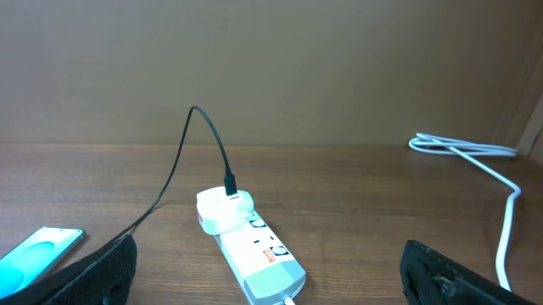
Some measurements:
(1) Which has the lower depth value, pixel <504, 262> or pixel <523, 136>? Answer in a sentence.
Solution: Of pixel <504, 262> and pixel <523, 136>, nearest the camera position is pixel <504, 262>.
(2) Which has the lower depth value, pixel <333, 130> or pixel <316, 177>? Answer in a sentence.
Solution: Of pixel <333, 130> and pixel <316, 177>, nearest the camera position is pixel <316, 177>.
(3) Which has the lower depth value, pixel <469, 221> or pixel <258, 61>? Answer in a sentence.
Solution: Of pixel <469, 221> and pixel <258, 61>, nearest the camera position is pixel <469, 221>.
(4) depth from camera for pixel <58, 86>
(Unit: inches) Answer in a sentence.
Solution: The estimated depth of pixel <58, 86> from the camera is 23.7 inches.
